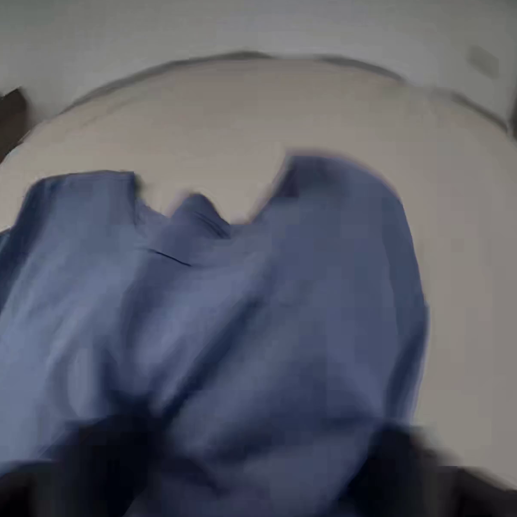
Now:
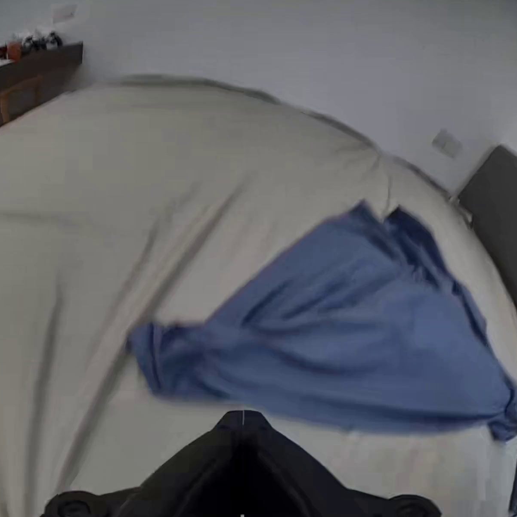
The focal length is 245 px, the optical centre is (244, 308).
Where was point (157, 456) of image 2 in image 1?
out of view
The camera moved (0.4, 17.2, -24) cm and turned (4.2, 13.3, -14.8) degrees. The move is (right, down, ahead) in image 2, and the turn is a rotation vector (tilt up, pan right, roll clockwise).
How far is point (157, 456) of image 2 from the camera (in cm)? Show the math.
In image 1: out of view, so can't triangulate
Estimated depth ≈ 16.5 cm
